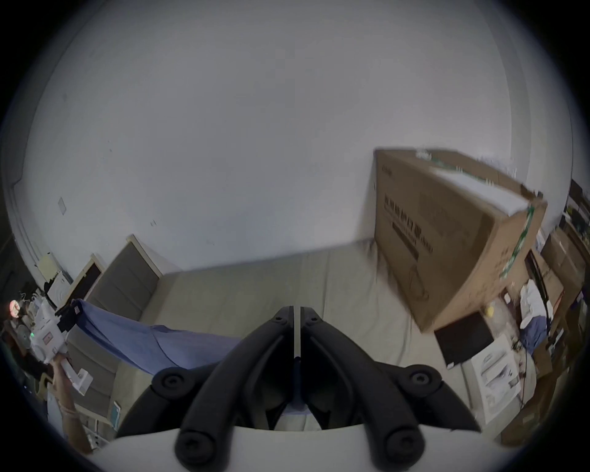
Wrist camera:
What distance separates the surface at (337, 347) from the surface at (420, 201), in cm? Tell me briefly.
=> The distance separating the surface at (337, 347) and the surface at (420, 201) is roughly 54.0 cm.
What distance separates the surface at (396, 112) from the surface at (261, 228), in cm? Tell me briefly.
=> The distance separating the surface at (396, 112) and the surface at (261, 228) is roughly 84.8 cm.
What distance separates the surface at (430, 272) from the surface at (244, 128), in cm? Tell me briefly.
=> The distance separating the surface at (430, 272) and the surface at (244, 128) is roughly 84.3 cm.
What's the z-distance of the surface at (420, 201) from the camera, in cm? Tell me briefly.
=> The surface at (420, 201) is at a depth of 43.5 cm.
How far is the surface at (224, 319) from me, looking through this camera, in cm? Tell me briefly.
=> The range from the camera to the surface at (224, 319) is 67.8 cm.
In this picture, how far from the camera is the surface at (244, 128), in cm? Tell me briefly.
=> The distance from the camera to the surface at (244, 128) is 60.1 cm.
